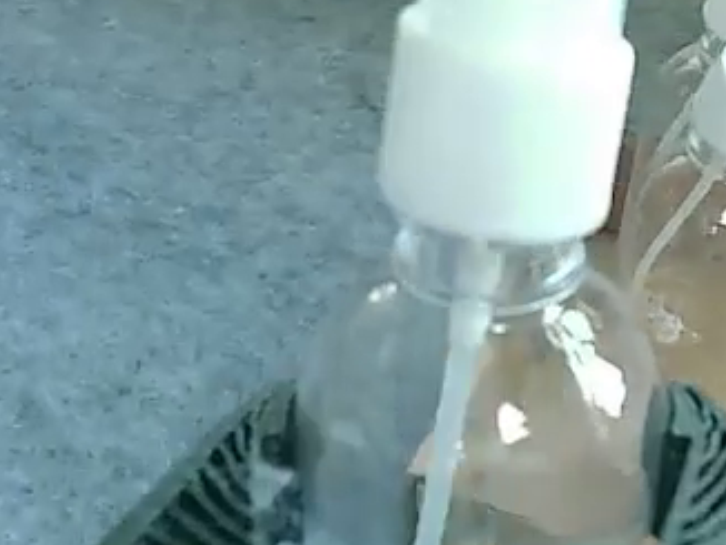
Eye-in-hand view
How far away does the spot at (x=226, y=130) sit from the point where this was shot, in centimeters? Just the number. 39.9
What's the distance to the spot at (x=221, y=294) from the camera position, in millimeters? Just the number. 333
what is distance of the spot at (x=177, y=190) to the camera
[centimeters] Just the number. 37.2
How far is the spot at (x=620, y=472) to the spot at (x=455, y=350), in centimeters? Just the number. 2.4
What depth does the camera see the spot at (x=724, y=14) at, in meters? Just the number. 0.238
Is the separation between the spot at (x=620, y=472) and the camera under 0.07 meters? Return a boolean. False
